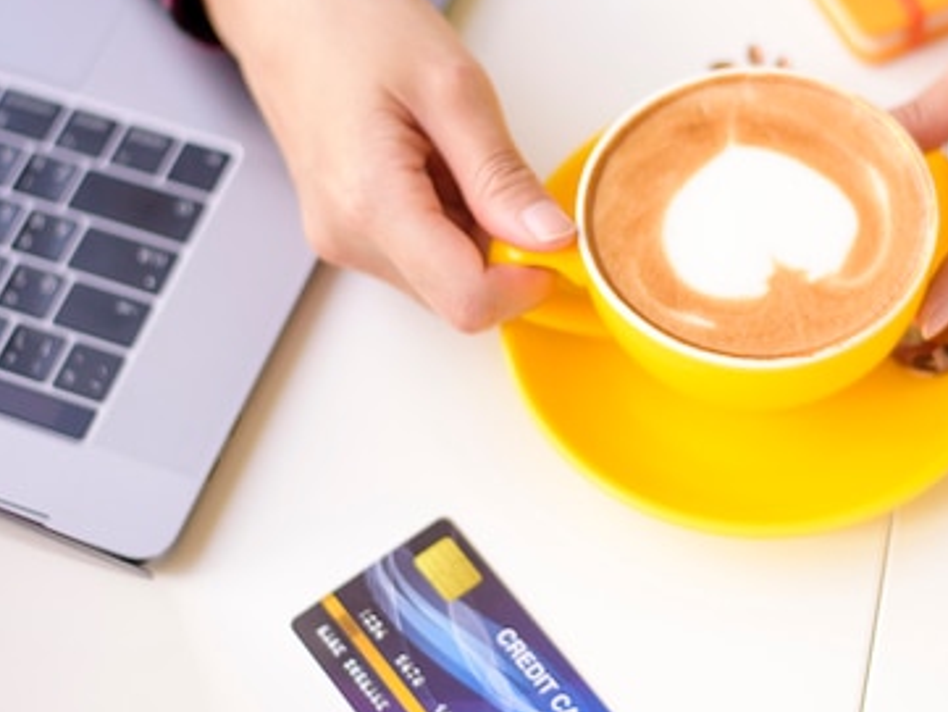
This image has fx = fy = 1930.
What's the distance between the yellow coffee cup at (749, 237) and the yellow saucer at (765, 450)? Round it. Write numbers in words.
six centimetres
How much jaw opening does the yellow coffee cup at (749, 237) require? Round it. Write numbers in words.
ten centimetres
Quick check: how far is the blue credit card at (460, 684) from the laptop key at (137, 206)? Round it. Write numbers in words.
eighteen centimetres
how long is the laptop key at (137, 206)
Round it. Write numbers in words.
four centimetres
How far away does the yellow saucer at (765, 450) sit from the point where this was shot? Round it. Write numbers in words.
fifty-six centimetres
